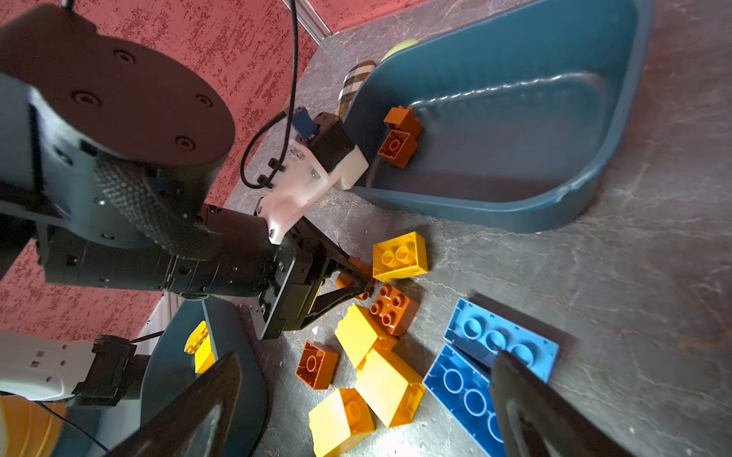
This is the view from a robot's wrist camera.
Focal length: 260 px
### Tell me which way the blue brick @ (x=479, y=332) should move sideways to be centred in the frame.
left

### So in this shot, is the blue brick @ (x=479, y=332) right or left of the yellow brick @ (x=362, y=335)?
right

